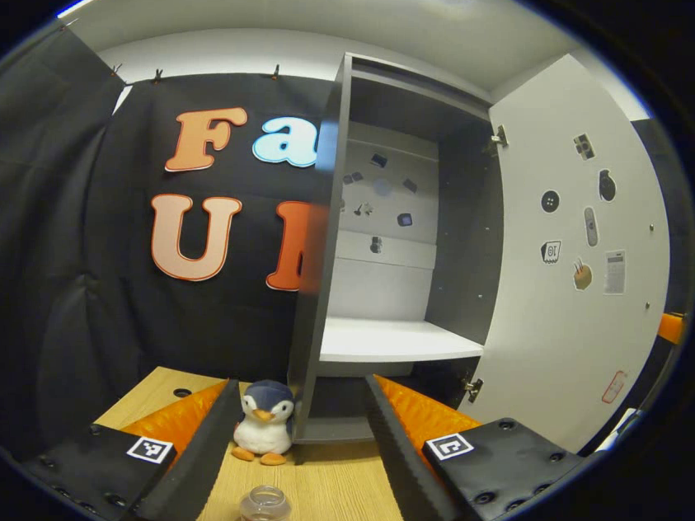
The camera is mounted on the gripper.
Roughly how far is the point at [363, 76] from the point at [237, 102] in the actual scene? Tell me briefly.
62.3 centimeters

How much extra distance from the camera does the point at [292, 157] have compared with the point at [444, 288]? Tell me briefly.
Estimated 14.3 centimeters.

Please tell me the depth of the point at [172, 183] as seen from the camera. Tell me briefly.
Looks like 71.6 centimeters.

The point at [237, 102] — depth? Answer in a sentence.
The depth is 77.3 centimeters.

For the point at [351, 101] and the point at [363, 76], how much farther from the camera is the first? Tell me briefly.
Something like 13.5 centimeters.

For this image, determine the depth of the point at [97, 264]. Tell me briefly.
Depth: 59.0 centimeters.

